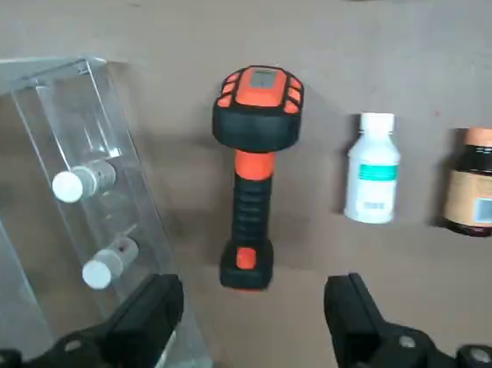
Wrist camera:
If this picture were rotated 180 degrees, would the barcode scanner at <259, 103> end up to the left or right of the brown medicine bottle at <478, 173>? right
A sideways reach starts at the barcode scanner at <259, 103> and ends at the brown medicine bottle at <478, 173>. Which image direction is that, left or right? right
